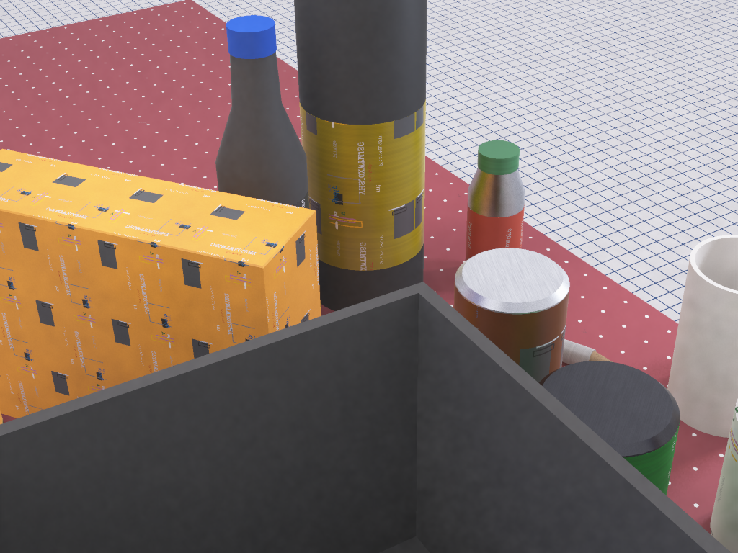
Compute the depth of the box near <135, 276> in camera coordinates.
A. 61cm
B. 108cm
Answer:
A
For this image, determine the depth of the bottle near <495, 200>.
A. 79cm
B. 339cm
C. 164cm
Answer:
A
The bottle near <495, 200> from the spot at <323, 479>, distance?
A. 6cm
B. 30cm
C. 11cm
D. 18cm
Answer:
B
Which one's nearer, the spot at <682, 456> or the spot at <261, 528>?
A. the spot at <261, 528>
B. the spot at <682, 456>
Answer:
A
